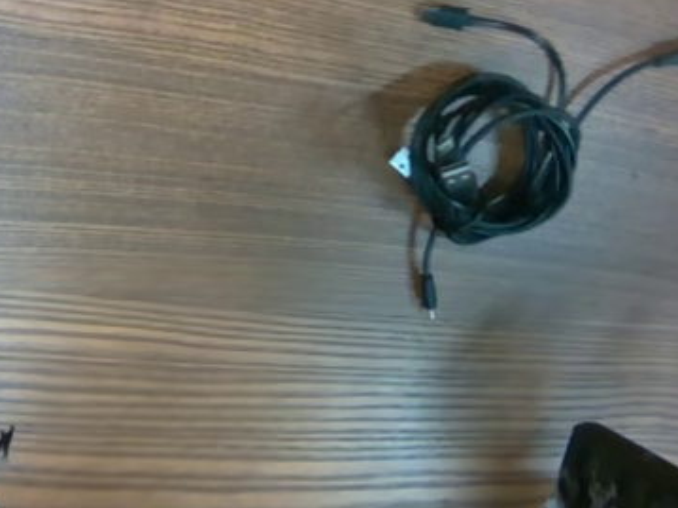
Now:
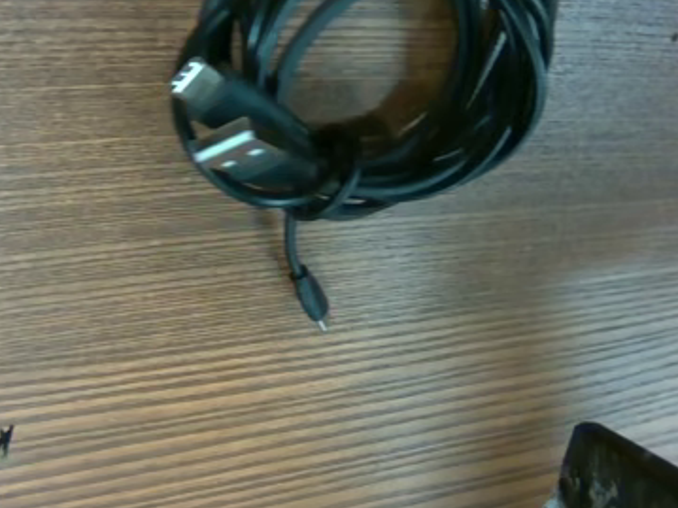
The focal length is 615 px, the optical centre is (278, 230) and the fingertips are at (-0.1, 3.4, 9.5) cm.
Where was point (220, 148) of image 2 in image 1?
[454, 171]
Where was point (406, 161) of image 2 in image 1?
[496, 214]
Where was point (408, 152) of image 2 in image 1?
[498, 209]
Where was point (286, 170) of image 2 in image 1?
[467, 191]
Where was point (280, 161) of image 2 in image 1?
[469, 184]
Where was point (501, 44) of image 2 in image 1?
[548, 159]
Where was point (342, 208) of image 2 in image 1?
[467, 231]
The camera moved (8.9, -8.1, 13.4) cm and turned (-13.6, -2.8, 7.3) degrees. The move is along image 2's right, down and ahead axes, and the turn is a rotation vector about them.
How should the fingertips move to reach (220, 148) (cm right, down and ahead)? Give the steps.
Same point in image 1: (454, 171)
Lens distortion: small
Corrected for the turn = (454, 171) rotated by (13.6, 2.8, -7.3) degrees = (479, -11)
Parallax in x = 479 - 220 = 259 px
Pixels from centre = 479 - 278 = 201 px
Depth = (focal length * move right - pixels from centre * move ahead) / parallax = (615 * 8.9 - 201 * 13.4) / 259 = (5473.5 - 2693.4) / 259 = 2780.1 / 259 = 10.7 cm
Right of the camera = (x - centre x) * depth / focal length = (220 - 278) * 10.7 / 615 = -1.0 cm
Down from the camera = (y - centre y) * depth / focal length = (148 - 230) * 10.7 / 615 = -1.4 cm
Offset = (right, down, depth) - fingertips = (-1.0, -1.4, 10.7) - (-0.1, 3.4, 9.5) = (-0.9, -4.8, 1.2) cm
Is that point where the fingertips would close? no
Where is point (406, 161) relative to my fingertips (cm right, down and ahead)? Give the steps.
Same point in image 1: (496, 214)
Lens distortion: small
Corrected for the turn = (496, 214) rotated by (13.6, 2.8, -7.3) degrees = (527, 31)
Parallax in y = 31 - 161 = -130 px
Pixels from centre = 31 - 230 = -199 px
Depth = (focal length * move down - pixels from centre * move ahead) / parallax = (615 * (-8.1) - (-199) * 13.4) / (-130) = (-4981.5 - (-2666.6)) / (-130) = -2314.9 / (-130) = 17.8 cm
Right of the camera = (x - centre x) * depth / focal length = (406 - 278) * 17.8 / 615 = 3.7 cm
Down from the camera = (y - centre y) * depth / focal length = (161 - 230) * 17.8 / 615 = -2.0 cm
Offset = (right, down, depth) - fingertips = (3.7, -2.0, 17.8) - (-0.1, 3.4, 9.5) = (3.8, -5.4, 8.3) cm
Is that point where the fingertips would close? no
